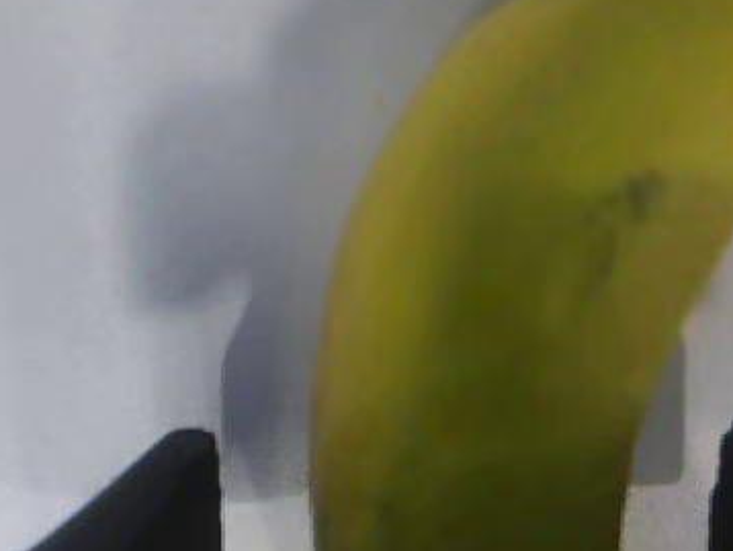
Work out how far the spot at (439,336) is from the camera's viewpoint. Measure in centimeters.
9.0cm
Work out how far the banana at (510,390) is from the camera's viewpoint. Measure in centimeters.
8.9cm
Work out how far the spot at (707,74) is from the camera's viewpoint. Measure in centimeters.
8.8cm
Work out how far the spot at (390,273) is from the camera's viewpoint. Measure in centimeters.
9.4cm
Work out how far the spot at (613,23) is from the camera's viewpoint. Measure in centimeters.
9.0cm
Work out how far the spot at (56,478) is from the camera's viewpoint. Measure in centimeters.
13.2cm
how far away is the spot at (39,314) from the camera in this shot
Measure in centimeters.
12.7cm
What's the z-distance of the spot at (402,232) from the camera? Measure in centimeters.
9.4cm
